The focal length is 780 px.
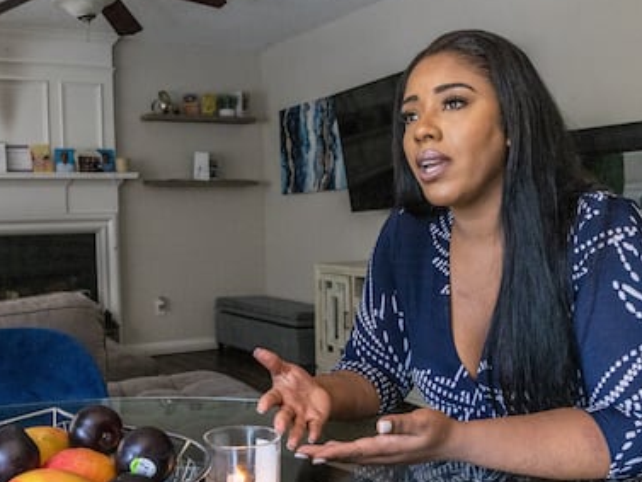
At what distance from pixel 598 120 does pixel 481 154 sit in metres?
2.57

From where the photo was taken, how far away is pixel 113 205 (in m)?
5.96

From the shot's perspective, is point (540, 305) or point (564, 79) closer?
point (540, 305)

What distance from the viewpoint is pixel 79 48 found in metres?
5.79

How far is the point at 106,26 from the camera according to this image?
556 cm

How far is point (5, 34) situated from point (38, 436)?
17.5 feet

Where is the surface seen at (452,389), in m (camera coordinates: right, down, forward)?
(0.22, 0.25, 1.30)

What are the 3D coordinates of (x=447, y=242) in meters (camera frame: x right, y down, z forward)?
(0.23, 0.00, 1.41)

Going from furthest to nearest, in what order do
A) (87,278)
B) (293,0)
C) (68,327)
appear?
(87,278), (293,0), (68,327)

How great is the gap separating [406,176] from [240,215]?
515 cm

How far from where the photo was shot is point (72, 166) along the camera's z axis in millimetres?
5770

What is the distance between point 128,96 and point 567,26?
3.58 meters

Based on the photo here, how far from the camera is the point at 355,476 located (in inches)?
46.5

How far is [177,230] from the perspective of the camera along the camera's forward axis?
629cm

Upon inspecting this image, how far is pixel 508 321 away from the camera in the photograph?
1.20 metres

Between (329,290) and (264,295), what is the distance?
176 cm

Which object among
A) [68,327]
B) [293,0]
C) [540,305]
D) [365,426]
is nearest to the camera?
[540,305]

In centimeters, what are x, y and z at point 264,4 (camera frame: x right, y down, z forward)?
(-36, -153, 506)

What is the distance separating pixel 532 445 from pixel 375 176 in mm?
3933

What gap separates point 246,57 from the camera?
256 inches

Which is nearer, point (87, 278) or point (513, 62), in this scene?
point (513, 62)

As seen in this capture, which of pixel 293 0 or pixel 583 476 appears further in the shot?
pixel 293 0

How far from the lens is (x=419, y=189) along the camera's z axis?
144 centimetres
